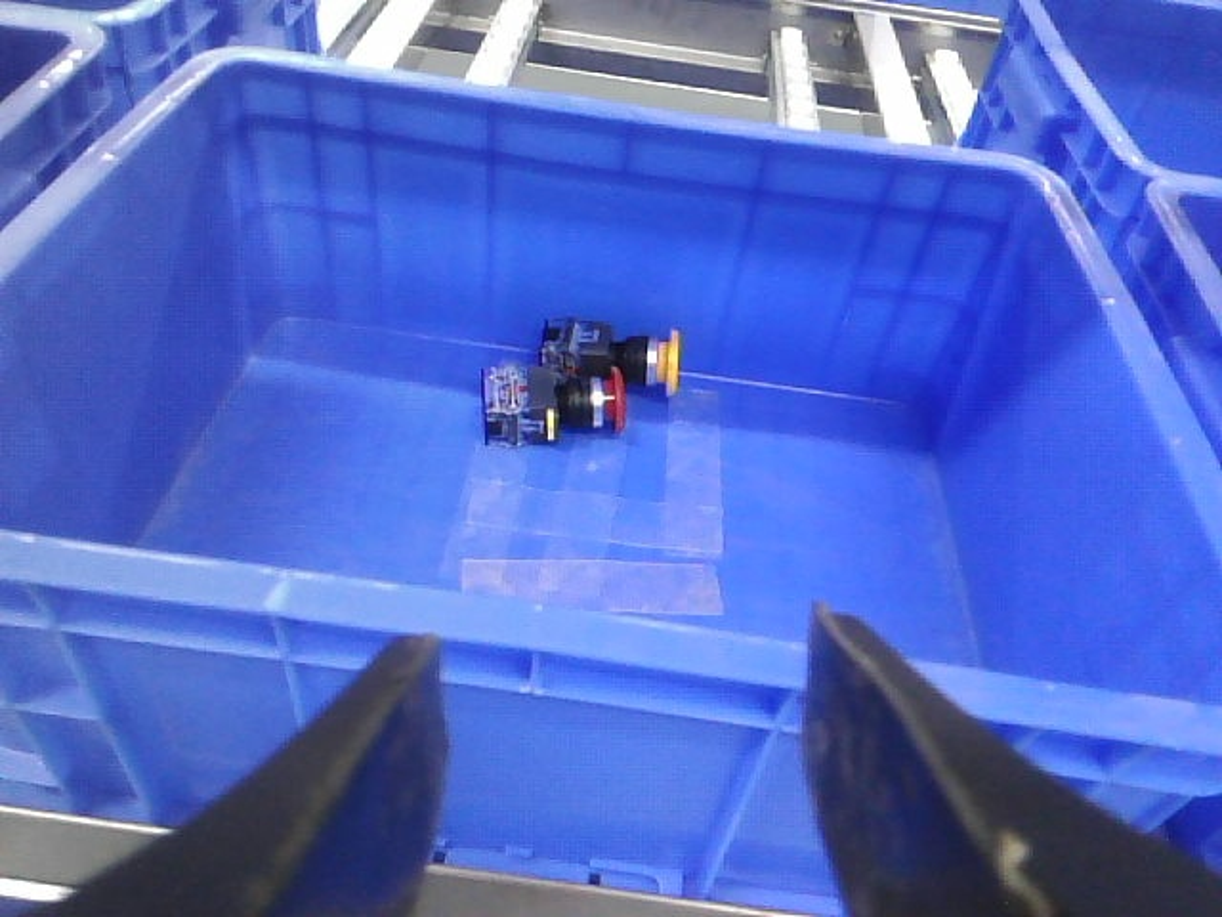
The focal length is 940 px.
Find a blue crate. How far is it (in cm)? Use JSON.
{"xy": [930, 430], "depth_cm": 55.0}
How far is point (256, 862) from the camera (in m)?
0.068
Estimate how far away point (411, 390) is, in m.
0.540
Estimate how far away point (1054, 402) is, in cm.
41.3
